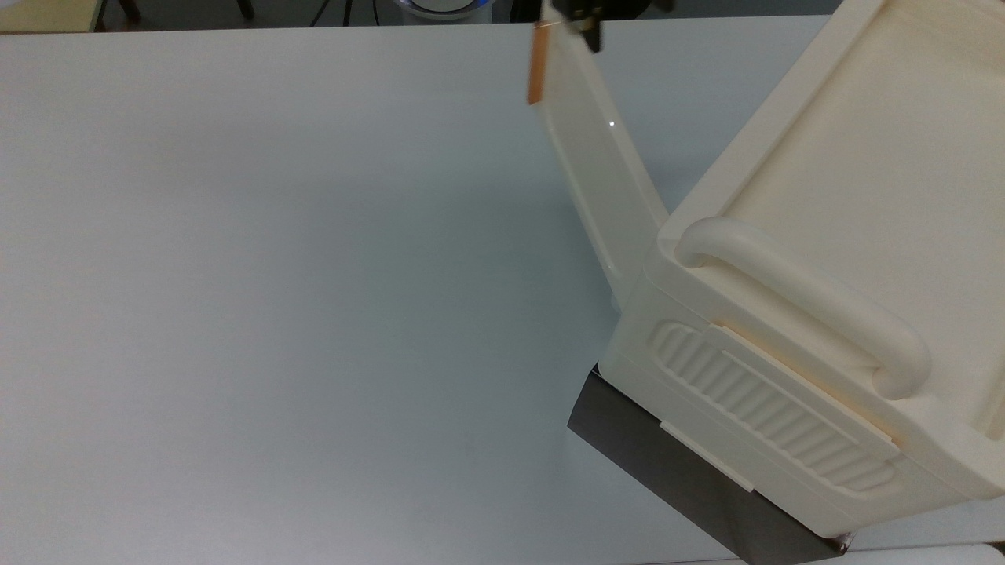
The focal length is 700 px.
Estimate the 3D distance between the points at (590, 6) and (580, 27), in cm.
2.9
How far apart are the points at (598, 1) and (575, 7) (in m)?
0.022
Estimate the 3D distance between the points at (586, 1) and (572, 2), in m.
0.019
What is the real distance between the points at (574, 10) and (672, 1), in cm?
11.1
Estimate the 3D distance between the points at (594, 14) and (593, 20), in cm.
0.6
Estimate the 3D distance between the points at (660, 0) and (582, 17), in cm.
8.7
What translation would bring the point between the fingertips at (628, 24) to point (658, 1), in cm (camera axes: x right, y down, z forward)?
2.7, -2.2, 0.6
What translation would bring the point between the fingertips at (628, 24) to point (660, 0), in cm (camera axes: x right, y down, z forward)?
2.8, -2.2, 0.2
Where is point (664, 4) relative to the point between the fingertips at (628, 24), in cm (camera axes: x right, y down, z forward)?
3.1, -1.8, 0.1
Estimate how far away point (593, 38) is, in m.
0.579
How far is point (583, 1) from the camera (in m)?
0.540
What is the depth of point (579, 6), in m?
0.540
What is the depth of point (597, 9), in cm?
55.1
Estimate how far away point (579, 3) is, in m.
0.539
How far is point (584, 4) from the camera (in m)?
0.549
